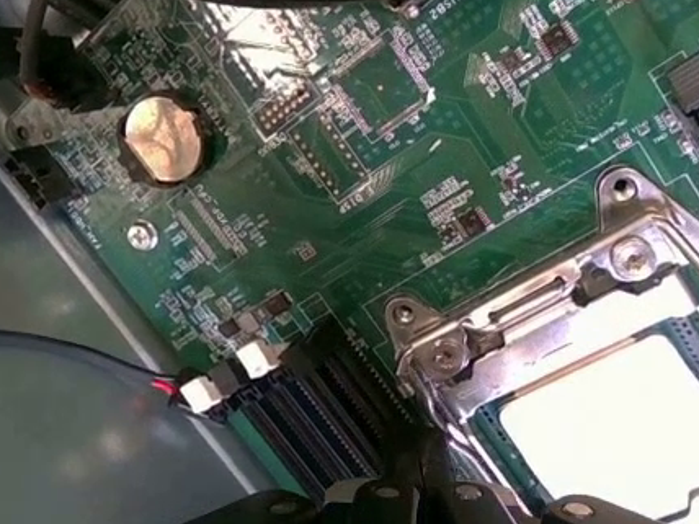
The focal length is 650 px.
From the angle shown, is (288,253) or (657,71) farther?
(288,253)

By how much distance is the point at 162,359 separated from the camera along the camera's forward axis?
0.176m

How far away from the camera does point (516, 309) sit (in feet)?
0.461

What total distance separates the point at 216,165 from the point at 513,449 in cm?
10.1

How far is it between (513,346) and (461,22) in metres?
0.070

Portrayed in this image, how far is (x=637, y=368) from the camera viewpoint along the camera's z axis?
0.448 ft

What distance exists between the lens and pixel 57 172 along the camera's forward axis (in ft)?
0.548

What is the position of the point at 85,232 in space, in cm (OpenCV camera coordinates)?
(-7.1, -0.8, 17.4)

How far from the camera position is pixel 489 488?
0.115 m

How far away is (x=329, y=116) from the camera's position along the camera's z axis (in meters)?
0.145

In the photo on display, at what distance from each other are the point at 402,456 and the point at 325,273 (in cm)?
4.8

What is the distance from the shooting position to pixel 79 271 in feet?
0.562

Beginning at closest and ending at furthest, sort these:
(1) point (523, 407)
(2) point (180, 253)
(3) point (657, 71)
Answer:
(3) point (657, 71) → (1) point (523, 407) → (2) point (180, 253)

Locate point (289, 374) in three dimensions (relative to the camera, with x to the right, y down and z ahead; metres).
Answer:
(-0.014, 0.027, 0.153)

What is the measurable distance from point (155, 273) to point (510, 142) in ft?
0.318

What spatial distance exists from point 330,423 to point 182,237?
62mm

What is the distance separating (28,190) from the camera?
0.162 metres

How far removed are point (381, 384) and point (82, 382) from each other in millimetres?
73

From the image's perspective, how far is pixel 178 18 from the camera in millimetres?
147

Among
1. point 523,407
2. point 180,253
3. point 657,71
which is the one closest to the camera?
point 657,71

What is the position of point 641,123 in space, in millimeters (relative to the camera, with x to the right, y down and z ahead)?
(58, -28, 127)

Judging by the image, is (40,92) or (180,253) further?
(180,253)
